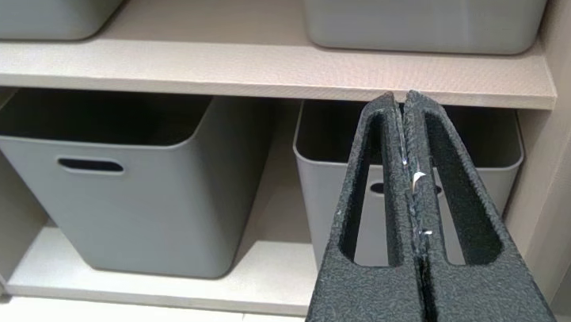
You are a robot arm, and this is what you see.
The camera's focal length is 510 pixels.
<question>Depth to the point at (399, 14), please. Measure in centimetres. Round it.</question>
<answer>About 47 centimetres.</answer>
<question>Estimate the camera's range to the point at (284, 74). Measure in centimetres. Round it.</question>
<answer>About 50 centimetres.</answer>
<question>which one is more distant the point at (252, 304) or the point at (550, 58)</question>
<answer>The point at (252, 304).</answer>
<question>Camera distance of the point at (62, 219) in centimetres? Round it.</question>
<answer>About 76 centimetres.</answer>
<question>camera to the point at (256, 153) distance pls
Measure in centimetres. Round it.</question>
<answer>About 90 centimetres.</answer>
<question>Work out how far the point at (100, 122) is from the camera's viewpoint. Measure in centimetres. Round it.</question>
<answer>About 81 centimetres.</answer>
